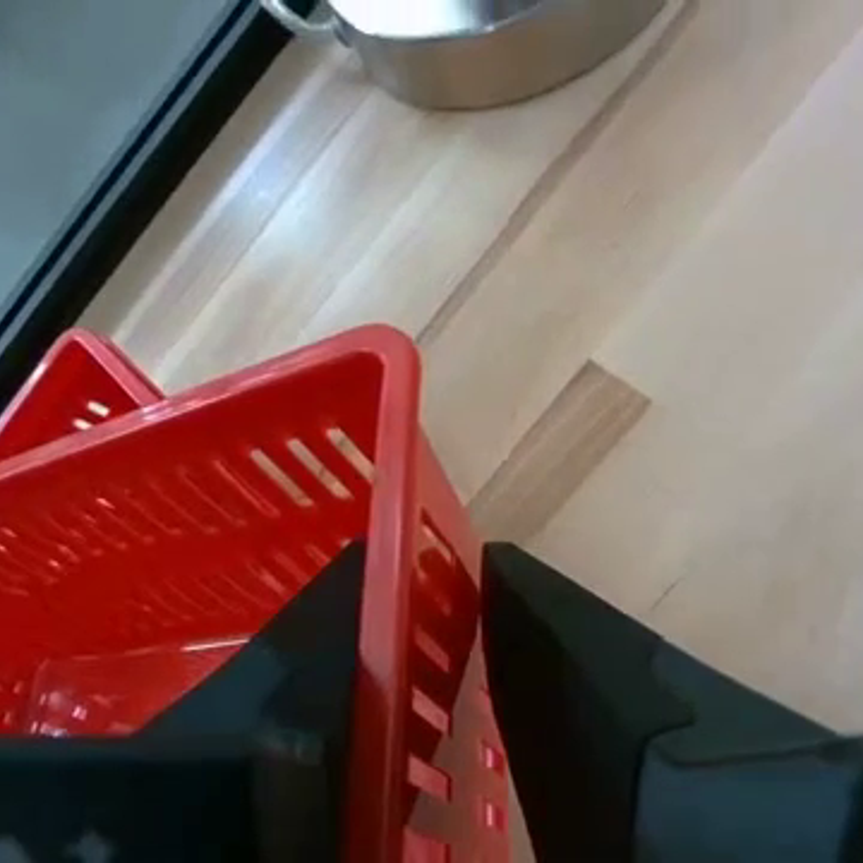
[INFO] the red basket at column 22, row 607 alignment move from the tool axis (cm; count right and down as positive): -10, 5
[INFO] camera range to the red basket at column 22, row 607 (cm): 19
